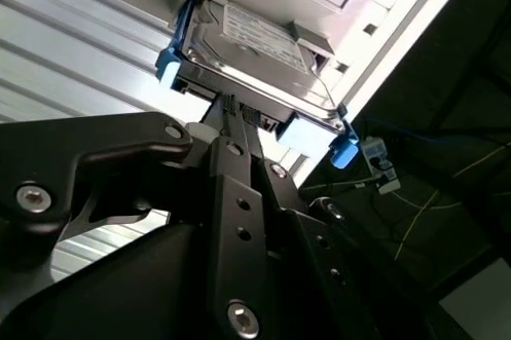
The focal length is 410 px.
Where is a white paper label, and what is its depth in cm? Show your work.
Location: (249, 31)
Endpoints: (224, 19), (302, 55)
Span in pixels = √((302 - 224)² + (55 - 19)²) = 86 px
Physical span ≈ 6.1 cm
Distance from the camera = focal length × physical span / span in pixels = 410 × 6.1 / 86 = 29.1 cm
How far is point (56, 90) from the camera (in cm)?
39.1
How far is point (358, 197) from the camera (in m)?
1.468
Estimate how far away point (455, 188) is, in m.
1.379
